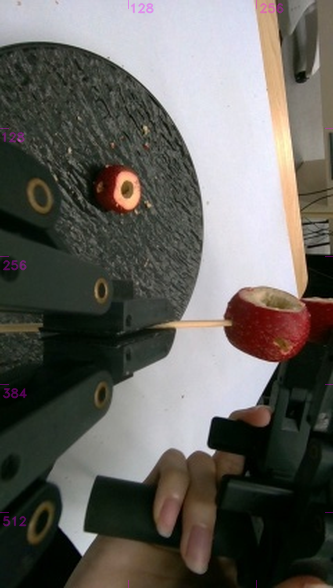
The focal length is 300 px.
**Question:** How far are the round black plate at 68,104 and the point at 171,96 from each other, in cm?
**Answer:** 11.0

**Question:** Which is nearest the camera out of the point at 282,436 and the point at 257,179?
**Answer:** point at 282,436

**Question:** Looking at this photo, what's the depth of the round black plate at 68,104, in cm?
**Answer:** 17.0

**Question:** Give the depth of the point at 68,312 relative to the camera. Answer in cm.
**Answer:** 6.1

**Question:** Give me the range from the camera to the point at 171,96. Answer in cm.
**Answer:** 24.5

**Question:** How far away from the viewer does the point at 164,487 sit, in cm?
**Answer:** 14.3

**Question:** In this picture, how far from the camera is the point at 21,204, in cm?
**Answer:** 5.3

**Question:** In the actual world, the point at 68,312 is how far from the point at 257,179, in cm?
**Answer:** 36.2

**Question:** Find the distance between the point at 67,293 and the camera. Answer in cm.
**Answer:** 6.0

